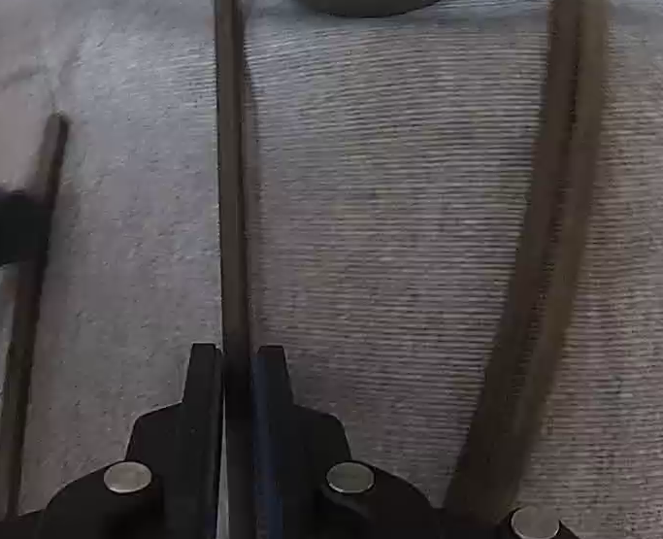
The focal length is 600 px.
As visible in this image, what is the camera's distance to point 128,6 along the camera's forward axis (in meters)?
0.169

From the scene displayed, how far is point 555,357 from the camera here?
11.4 centimetres

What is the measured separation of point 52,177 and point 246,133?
0.063 metres

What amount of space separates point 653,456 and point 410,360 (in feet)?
0.187

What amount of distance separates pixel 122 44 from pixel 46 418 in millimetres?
114

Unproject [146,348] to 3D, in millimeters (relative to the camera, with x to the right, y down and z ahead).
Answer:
(-45, 20, 143)

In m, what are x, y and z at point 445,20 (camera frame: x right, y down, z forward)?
(0.029, -0.059, 0.135)

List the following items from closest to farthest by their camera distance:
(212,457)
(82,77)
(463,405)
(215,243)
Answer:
(212,457), (463,405), (215,243), (82,77)

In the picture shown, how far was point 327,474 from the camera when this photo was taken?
0.085 meters

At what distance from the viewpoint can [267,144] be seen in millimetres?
144

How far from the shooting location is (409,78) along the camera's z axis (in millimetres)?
135

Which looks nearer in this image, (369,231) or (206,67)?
(369,231)

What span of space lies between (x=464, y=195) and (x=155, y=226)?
0.253 ft

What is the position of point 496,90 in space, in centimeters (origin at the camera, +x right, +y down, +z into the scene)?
(3.9, -3.9, 12.9)

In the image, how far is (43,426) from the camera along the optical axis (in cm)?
14.7

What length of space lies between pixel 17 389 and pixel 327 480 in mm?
108

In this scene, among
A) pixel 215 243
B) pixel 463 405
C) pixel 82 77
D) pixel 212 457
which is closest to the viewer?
pixel 212 457

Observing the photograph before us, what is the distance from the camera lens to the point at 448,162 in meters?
0.129

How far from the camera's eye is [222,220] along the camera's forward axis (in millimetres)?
140

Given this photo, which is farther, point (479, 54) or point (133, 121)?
point (133, 121)

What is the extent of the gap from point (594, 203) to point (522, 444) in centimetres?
5.1

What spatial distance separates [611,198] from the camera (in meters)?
0.116

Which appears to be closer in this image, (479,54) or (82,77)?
(479,54)
